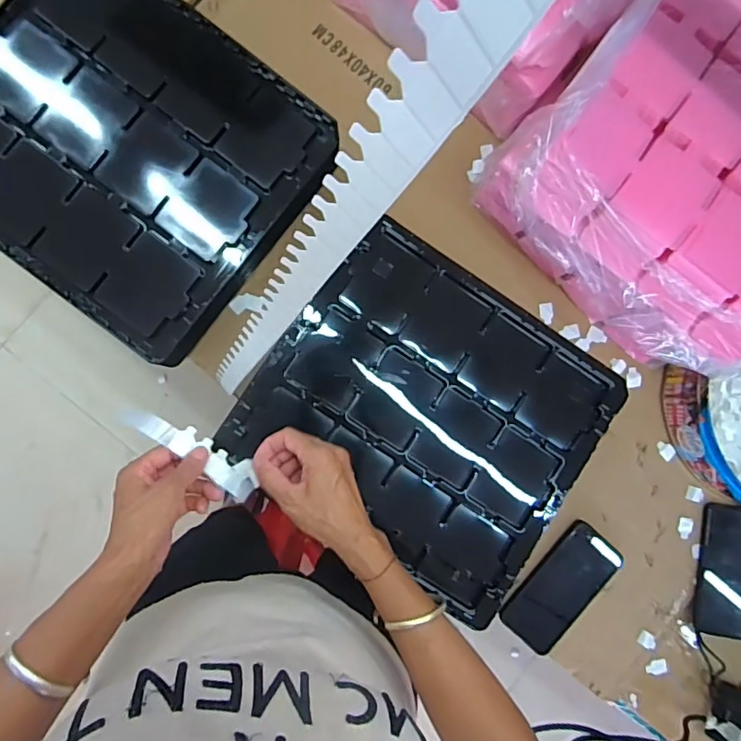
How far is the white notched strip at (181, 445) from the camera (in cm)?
53.5
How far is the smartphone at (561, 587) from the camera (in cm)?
69.5
